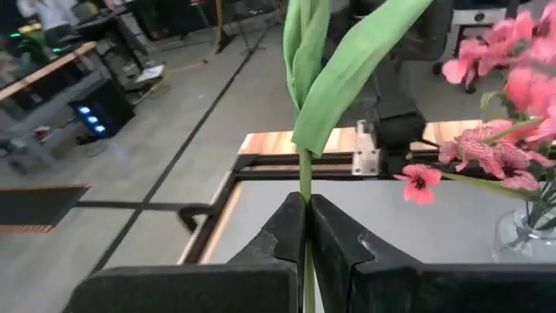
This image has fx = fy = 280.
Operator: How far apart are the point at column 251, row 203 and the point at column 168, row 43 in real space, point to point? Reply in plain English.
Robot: About 17.3 ft apart.
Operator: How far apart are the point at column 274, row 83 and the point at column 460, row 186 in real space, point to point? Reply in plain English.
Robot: About 8.7 ft apart.
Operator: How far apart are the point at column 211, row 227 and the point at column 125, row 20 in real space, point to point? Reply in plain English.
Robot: About 13.5 ft apart.
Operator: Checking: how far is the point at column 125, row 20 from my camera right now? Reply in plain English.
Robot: Approximately 12.0 ft.
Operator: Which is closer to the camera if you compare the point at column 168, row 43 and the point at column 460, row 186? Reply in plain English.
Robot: I'd say the point at column 460, row 186.
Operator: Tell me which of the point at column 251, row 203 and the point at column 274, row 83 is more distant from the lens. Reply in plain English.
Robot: That's the point at column 274, row 83.
